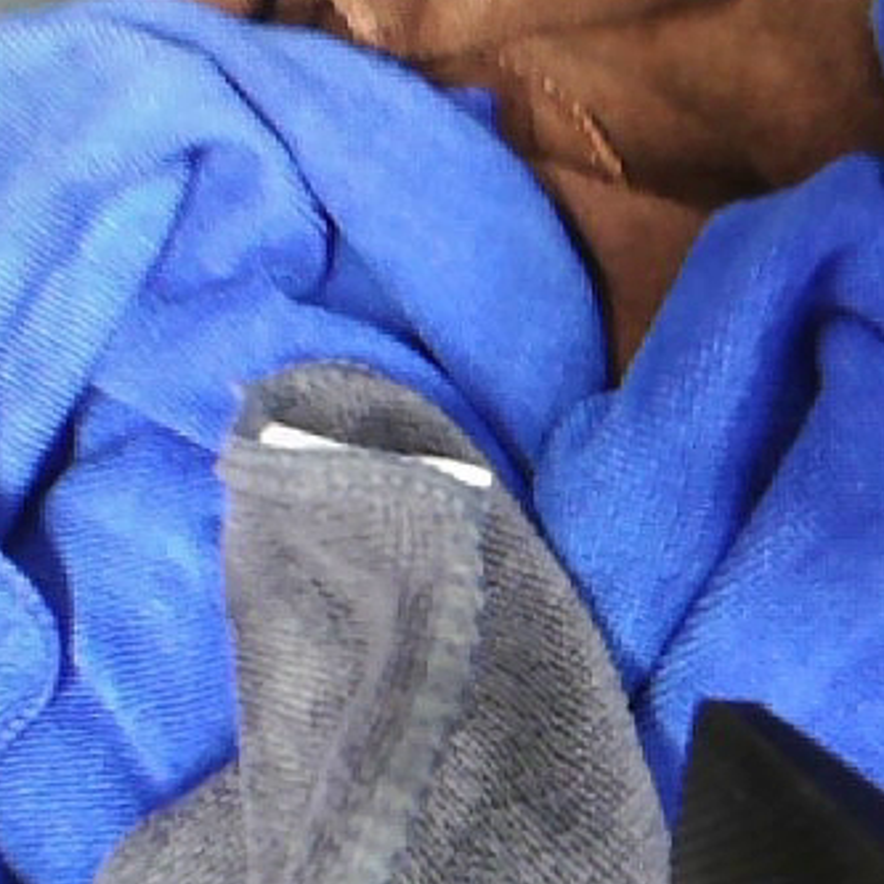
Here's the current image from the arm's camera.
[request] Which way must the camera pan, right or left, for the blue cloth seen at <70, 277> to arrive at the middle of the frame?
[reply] Left
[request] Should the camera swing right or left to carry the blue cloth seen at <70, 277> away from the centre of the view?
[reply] Right
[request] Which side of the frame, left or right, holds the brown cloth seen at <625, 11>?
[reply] Right
